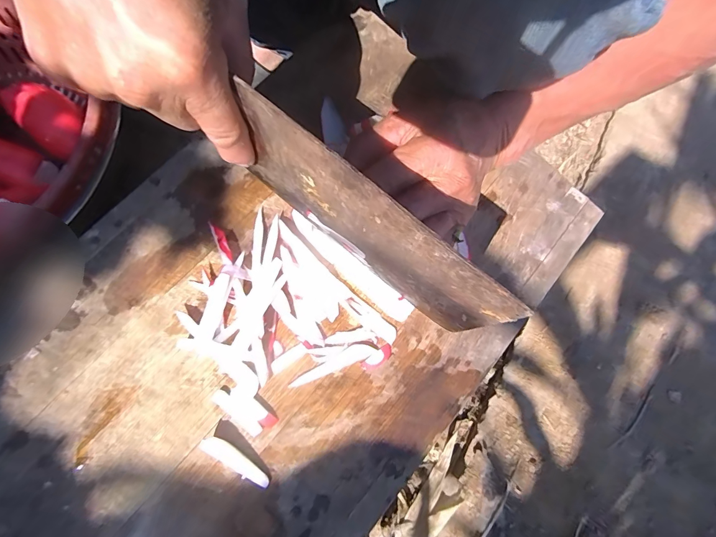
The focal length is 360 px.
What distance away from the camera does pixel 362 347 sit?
275 mm

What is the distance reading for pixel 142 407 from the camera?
0.819 feet

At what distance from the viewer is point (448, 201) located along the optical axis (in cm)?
22.9

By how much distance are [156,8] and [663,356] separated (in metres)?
0.591

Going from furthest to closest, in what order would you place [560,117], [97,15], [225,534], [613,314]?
[613,314] → [560,117] → [225,534] → [97,15]

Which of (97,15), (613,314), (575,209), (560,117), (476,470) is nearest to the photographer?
(97,15)

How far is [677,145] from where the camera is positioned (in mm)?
515

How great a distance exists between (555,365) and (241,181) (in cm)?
42.0

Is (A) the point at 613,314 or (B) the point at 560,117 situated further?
(A) the point at 613,314

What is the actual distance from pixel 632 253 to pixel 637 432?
223 millimetres

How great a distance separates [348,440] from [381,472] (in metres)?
0.032

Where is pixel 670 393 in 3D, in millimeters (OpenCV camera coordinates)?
(378, 151, 441)

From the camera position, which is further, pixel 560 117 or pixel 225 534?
pixel 560 117

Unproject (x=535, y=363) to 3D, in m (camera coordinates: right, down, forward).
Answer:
(0.221, 0.119, 0.454)

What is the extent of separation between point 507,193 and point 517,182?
14 millimetres

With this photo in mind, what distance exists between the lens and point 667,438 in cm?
42.8

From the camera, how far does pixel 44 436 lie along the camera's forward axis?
239mm

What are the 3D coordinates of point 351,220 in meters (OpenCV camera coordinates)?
(-0.004, -0.026, 0.200)

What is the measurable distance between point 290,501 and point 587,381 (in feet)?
1.252

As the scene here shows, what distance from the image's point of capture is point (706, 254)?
0.482 m

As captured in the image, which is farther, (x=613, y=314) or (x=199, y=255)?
(x=613, y=314)

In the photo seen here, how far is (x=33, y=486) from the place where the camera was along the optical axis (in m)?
0.232

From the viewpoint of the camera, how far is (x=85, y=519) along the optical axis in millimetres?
234
